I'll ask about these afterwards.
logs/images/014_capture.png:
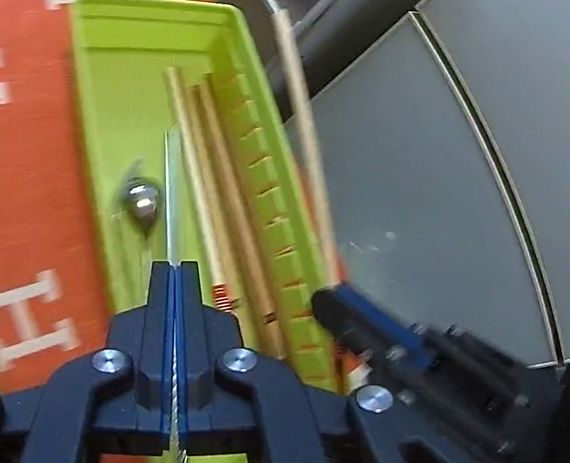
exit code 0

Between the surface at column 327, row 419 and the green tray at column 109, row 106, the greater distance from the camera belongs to the green tray at column 109, row 106.
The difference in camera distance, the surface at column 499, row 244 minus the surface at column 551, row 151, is 9.2 centimeters.
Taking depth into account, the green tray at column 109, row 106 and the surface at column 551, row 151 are 52.0 centimeters apart.
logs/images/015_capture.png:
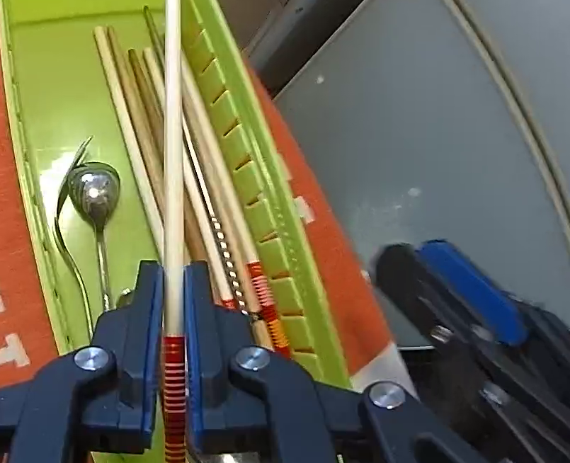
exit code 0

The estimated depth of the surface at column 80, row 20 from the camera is 21.8 centimeters.
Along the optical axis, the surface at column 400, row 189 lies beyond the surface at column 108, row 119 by 45.9 centimeters.
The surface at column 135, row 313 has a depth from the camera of 9.5 centimeters.
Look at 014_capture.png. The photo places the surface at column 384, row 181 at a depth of 70.0 centimeters.
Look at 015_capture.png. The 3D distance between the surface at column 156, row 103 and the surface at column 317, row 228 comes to 12.2 centimeters.
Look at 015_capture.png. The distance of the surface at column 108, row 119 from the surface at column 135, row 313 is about 15.7 centimeters.
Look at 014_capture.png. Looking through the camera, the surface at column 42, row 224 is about 21.4 centimeters away.
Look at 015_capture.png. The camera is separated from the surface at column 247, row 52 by 77.9 centimeters.
